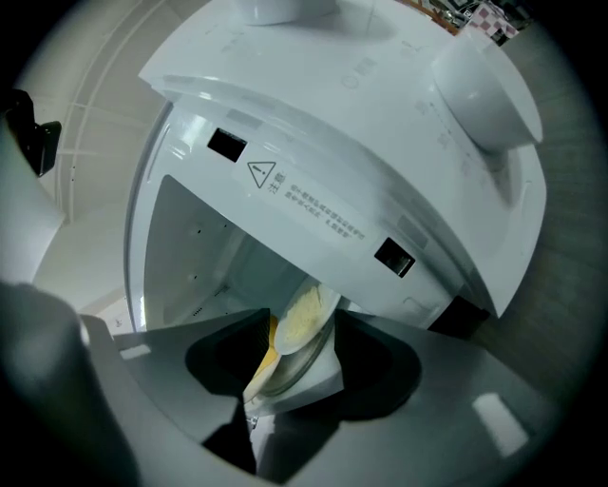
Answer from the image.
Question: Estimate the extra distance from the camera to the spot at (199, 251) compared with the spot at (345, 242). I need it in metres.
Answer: 0.142

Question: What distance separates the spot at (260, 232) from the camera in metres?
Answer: 0.067

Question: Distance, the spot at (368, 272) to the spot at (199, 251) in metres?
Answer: 0.244

